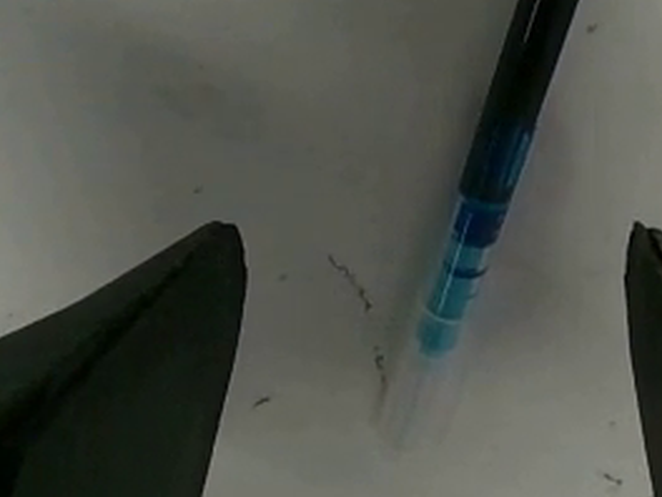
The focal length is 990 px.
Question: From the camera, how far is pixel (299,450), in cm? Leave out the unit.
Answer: 22.3

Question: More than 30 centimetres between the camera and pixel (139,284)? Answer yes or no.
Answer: no

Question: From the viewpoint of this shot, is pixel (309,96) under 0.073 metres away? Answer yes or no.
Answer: no

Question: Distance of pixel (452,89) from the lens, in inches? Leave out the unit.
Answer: 6.5

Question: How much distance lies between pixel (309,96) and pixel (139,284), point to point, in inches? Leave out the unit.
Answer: 2.3

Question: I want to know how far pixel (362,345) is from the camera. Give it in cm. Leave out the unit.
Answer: 20.3

